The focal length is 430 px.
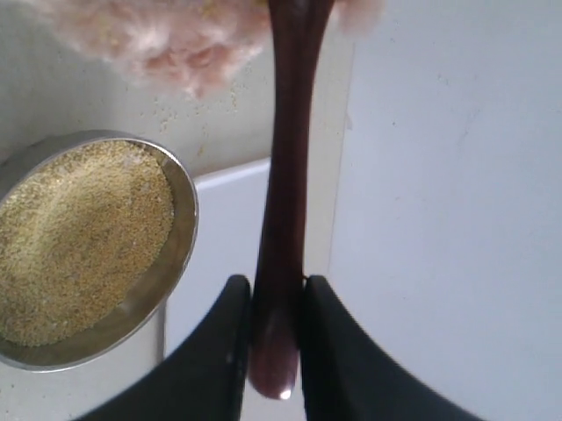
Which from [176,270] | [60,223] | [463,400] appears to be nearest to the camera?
[60,223]

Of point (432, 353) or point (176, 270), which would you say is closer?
point (176, 270)

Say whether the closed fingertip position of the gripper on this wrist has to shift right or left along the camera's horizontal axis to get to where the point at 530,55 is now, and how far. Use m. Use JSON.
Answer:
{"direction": "right", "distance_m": 0.243}

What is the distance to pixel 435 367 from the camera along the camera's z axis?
622 mm

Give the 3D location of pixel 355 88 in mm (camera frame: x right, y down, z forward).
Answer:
(97, -133, 553)

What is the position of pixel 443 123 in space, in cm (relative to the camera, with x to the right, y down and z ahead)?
(18.8, -7.9, 49.7)

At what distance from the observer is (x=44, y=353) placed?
0.244 meters

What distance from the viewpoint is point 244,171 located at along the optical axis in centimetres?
41.8

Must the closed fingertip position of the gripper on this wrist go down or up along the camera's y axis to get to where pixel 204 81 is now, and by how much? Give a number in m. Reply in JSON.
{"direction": "up", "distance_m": 0.067}

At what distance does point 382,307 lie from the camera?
0.648 m

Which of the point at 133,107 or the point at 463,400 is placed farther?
the point at 463,400

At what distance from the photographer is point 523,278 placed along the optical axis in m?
0.498

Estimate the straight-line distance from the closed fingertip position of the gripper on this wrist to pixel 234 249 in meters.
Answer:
0.341

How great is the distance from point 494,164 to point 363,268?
9.77 inches

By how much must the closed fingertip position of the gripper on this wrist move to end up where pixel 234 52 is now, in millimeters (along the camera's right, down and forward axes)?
(-13, -74, 10)

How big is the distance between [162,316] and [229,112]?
7.70 inches

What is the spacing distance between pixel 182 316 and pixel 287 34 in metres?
0.364

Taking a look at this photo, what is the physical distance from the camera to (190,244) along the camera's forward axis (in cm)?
30.1

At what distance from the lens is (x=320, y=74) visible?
0.491 meters

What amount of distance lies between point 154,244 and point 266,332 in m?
0.214

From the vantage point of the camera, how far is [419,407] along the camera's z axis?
6.3cm

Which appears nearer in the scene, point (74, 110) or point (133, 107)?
point (74, 110)

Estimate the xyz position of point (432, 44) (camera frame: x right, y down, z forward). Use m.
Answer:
(0.167, -0.162, 0.476)

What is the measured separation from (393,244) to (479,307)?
0.419 ft

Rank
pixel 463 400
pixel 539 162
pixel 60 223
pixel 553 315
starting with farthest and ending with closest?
1. pixel 463 400
2. pixel 553 315
3. pixel 539 162
4. pixel 60 223

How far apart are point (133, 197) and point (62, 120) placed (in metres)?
0.062

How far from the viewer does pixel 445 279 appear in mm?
563
